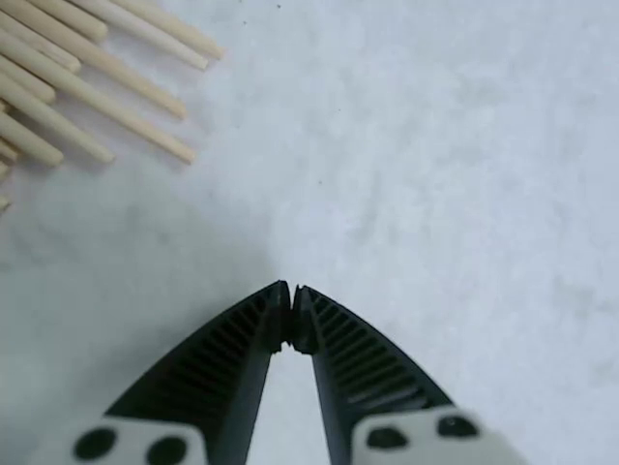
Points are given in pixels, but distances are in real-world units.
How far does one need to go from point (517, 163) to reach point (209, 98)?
112 millimetres

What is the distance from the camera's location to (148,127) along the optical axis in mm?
131

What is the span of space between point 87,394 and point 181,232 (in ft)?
0.175

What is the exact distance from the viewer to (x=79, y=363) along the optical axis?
126 mm

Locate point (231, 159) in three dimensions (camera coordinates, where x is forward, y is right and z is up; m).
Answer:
(0.139, -0.028, 0.023)

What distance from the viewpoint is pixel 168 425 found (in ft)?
0.241

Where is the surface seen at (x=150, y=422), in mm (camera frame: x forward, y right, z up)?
(76, -29, -33)

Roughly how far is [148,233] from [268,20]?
79 millimetres

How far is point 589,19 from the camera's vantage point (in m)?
0.174

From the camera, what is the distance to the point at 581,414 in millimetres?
161

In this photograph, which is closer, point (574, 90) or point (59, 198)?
point (59, 198)

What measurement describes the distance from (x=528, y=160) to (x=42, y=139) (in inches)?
6.38

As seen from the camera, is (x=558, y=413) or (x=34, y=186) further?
(x=558, y=413)

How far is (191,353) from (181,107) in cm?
7.7

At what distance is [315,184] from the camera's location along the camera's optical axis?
0.475 ft

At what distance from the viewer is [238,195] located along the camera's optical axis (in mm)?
139

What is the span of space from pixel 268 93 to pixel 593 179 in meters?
0.128

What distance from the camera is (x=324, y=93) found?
14.7 centimetres

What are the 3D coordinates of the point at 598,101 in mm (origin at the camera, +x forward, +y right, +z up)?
(172, 110, 52)

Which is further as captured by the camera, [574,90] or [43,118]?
[574,90]

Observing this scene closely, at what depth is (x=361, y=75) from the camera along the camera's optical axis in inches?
5.94
